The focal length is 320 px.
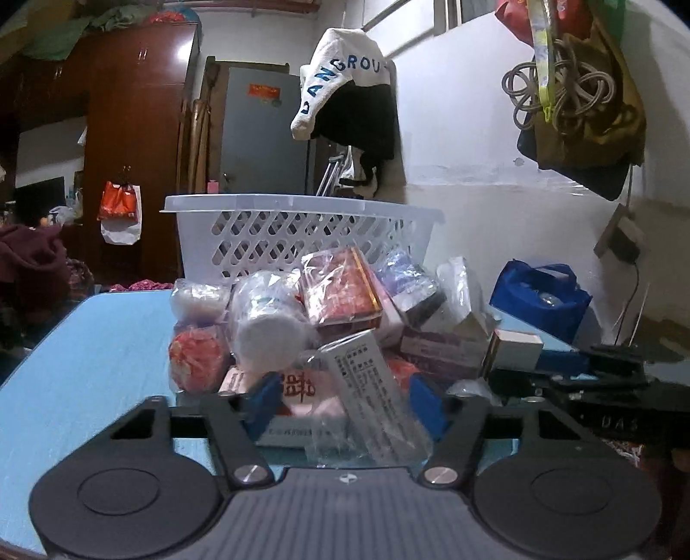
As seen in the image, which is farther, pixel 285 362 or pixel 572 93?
pixel 572 93

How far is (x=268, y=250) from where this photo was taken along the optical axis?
0.898 ft

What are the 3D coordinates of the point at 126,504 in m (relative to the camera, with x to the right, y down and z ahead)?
(-0.042, 0.038, 0.042)

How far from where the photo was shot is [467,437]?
0.244 feet

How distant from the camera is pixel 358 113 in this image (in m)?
1.225

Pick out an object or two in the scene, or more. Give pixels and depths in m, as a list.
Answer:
- wrapped white box (371, 388): 0.148 m
- flat packet (302, 392): 0.161 m
- white cloth bag (345, 82): 1.081 m
- white basket (298, 233): 0.275 m

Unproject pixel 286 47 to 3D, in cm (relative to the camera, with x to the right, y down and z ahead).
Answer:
(-54.9, -245.8, 228.1)

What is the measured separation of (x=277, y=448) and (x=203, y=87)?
3.119m

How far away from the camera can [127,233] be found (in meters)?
1.880

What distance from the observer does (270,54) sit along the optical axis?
2263 mm

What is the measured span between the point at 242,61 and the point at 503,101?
2.595m

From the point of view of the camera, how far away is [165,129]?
1.797 meters

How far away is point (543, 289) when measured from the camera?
0.707 metres

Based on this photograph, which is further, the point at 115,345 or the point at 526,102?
the point at 526,102

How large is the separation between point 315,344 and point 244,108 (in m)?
2.764

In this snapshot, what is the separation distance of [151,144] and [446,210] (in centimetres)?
206.2

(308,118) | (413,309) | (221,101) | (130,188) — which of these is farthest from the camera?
(221,101)

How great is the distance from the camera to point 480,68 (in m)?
0.798
